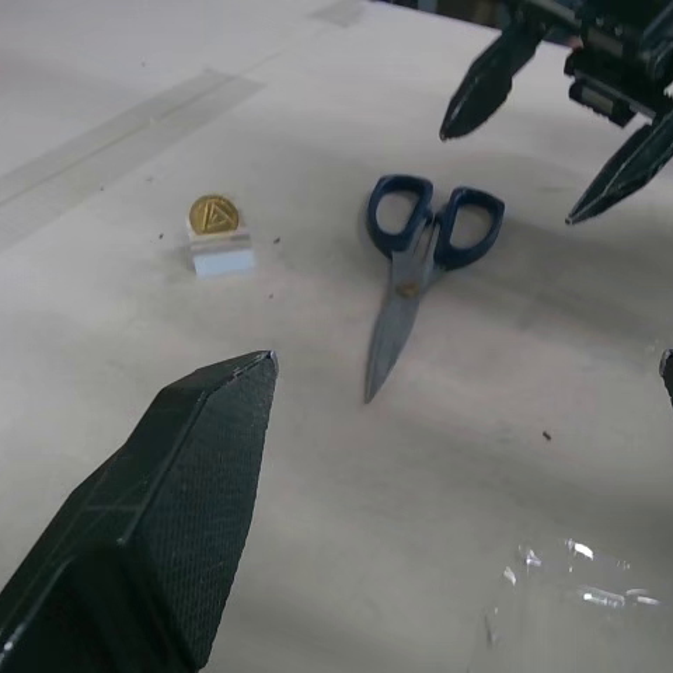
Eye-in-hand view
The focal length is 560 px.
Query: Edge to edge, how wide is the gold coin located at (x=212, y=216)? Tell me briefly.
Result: The gold coin located at (x=212, y=216): about 0.023 meters.
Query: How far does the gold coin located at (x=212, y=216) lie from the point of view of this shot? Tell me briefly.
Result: The depth is 0.275 meters.
